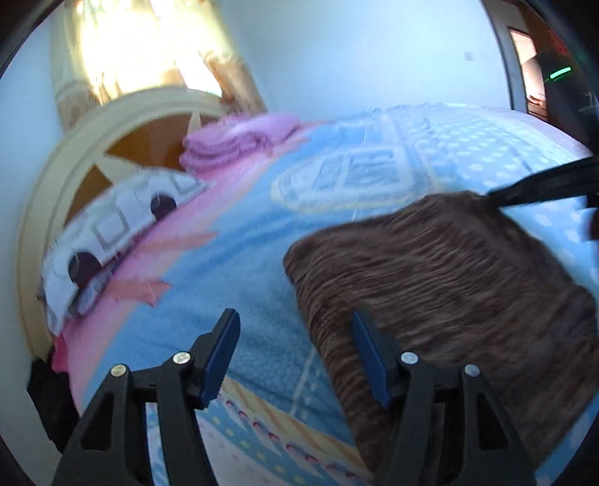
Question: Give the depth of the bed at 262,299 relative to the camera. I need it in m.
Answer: Roughly 0.216 m

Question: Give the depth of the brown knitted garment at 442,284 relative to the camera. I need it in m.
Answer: Roughly 0.131 m

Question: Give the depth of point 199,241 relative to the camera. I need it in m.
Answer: Roughly 0.358 m

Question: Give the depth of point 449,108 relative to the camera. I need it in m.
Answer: Roughly 0.818 m

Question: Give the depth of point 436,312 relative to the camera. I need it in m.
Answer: Roughly 0.118 m

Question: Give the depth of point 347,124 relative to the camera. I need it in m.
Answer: Roughly 0.841 m

